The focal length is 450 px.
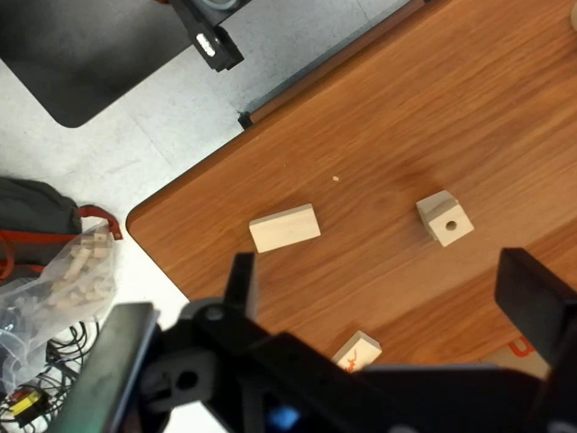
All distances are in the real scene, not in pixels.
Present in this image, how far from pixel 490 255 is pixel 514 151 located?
0.348 ft

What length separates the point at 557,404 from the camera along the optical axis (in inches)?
2.88

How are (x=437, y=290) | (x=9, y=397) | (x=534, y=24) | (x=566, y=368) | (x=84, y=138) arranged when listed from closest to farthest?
(x=566, y=368)
(x=534, y=24)
(x=437, y=290)
(x=84, y=138)
(x=9, y=397)

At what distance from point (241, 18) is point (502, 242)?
2.787 ft

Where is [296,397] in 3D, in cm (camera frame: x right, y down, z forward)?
(0.2, 3.2, 8.0)

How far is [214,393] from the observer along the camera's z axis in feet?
0.38

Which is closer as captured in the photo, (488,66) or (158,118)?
(488,66)

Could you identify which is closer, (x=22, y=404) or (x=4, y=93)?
(x=4, y=93)

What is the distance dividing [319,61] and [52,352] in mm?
1158

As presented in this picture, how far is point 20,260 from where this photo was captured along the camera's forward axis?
3.644ft

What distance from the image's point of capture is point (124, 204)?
1226 millimetres

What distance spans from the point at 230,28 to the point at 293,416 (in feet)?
3.60

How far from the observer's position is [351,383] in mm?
81

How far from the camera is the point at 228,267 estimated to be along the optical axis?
0.44 metres

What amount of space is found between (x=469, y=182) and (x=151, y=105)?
0.91 metres

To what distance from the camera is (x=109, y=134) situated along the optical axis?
1149mm

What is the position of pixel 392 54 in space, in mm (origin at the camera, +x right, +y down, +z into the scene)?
(86, -133, 365)

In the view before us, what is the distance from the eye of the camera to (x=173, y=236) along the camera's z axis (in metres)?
0.43

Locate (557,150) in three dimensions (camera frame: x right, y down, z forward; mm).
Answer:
(246, -60, 400)

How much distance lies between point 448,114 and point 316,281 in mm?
200

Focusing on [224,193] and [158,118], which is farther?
[158,118]

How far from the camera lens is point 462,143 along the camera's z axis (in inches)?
15.60

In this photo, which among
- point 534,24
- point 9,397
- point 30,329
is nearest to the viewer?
point 534,24
